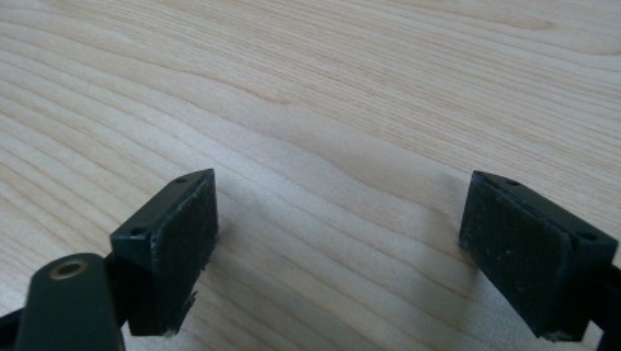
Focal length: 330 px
- Is point 416,146 farther from the camera than point 225,336, or is it the other way around?
- Point 416,146.
- Now find how far point 323,57 is from point 416,146. A rough figure will do.
- Around 54 millimetres.
- Who's farther from the camera here, point 256,173 or point 523,279?
- Point 256,173.
- Point 398,190 or point 309,67: which one is nearer the camera?
- Point 398,190.
- Say the depth of point 323,57. A rough figure will do.
- Around 136 millimetres.
